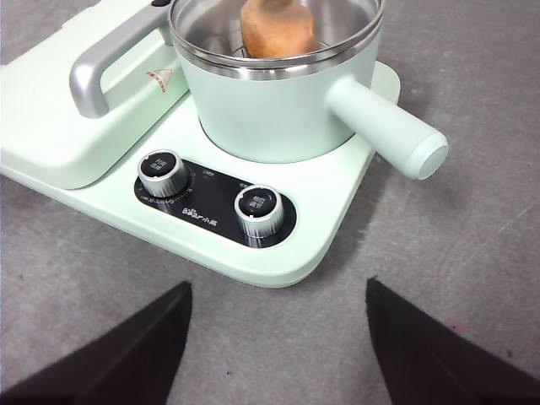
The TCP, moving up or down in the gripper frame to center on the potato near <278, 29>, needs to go 0.089 metres up.
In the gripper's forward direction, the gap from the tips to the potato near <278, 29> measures 0.201 metres.
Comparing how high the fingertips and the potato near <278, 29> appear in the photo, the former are lower.
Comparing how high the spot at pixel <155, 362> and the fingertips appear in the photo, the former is lower.
